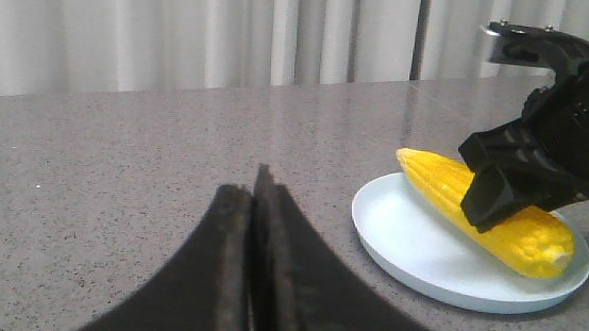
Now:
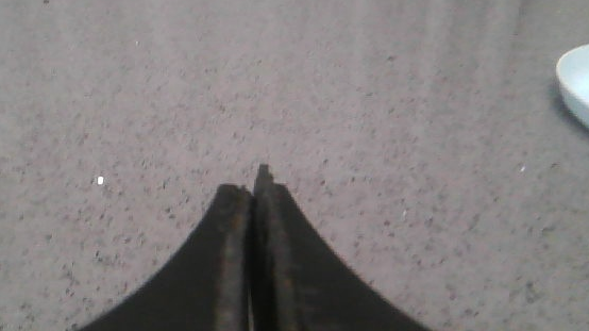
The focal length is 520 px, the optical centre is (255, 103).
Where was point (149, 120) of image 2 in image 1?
[12, 308]
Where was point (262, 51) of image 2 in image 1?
[118, 208]
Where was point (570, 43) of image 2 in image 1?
[367, 169]
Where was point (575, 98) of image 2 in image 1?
[362, 237]
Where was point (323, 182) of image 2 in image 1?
out of view
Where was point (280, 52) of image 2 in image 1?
[134, 207]
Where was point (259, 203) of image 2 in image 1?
on the gripper
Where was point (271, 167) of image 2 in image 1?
out of view
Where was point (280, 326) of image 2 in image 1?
on the gripper
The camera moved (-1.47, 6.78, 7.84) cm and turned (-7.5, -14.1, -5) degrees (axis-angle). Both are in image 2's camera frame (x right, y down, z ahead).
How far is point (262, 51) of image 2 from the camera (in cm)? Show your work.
In image 1: (118, 208)
Lens distortion: small
With the camera's turn undone = (118, 208) rotated by (7.5, 14.1, 5) degrees = (245, 130)
Shift in y = 130 - 51 = 79 px
Pixels from centre = 130 - 103 = 27 px
Depth = (focal length * move down - pixels from centre * move ahead) / shift = (520 * 6.78 - 27 * 7.84) / 79 = (3525.6 - 211.68) / 79 = 3313.92 / 79 = 41.9 cm
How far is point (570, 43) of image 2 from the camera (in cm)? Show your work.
In image 1: (367, 169)
Lens distortion: small
With the camera's turn undone = (367, 169) rotated by (7.5, 14.1, 5) degrees = (506, 119)
Shift in y = 119 - 43 = 76 px
Pixels from centre = 119 - 103 = 16 px
Depth = (focal length * move down - pixels from centre * move ahead) / shift = (520 * 6.78 - 16 * 7.84) / 76 = (3525.6 - 125.44) / 76 = 3400.16 / 76 = 44.7 cm
